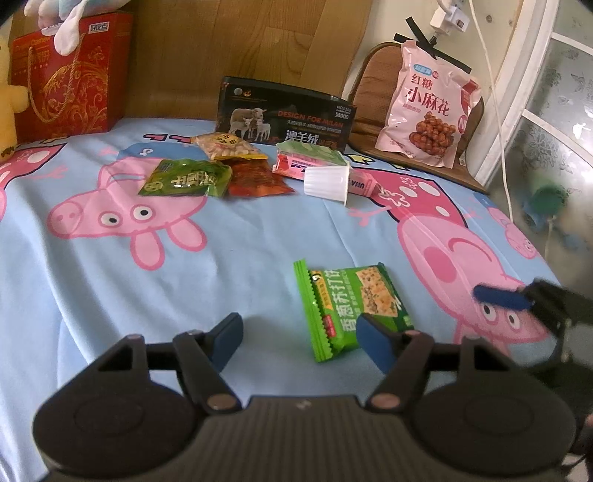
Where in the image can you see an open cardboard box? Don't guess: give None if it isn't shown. None
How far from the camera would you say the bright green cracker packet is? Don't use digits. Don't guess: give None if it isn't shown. Seventeen centimetres
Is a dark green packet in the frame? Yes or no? Yes
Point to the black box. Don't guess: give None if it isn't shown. x=285, y=115
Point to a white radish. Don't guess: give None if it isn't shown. None
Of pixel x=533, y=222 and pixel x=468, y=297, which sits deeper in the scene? Pixel x=533, y=222
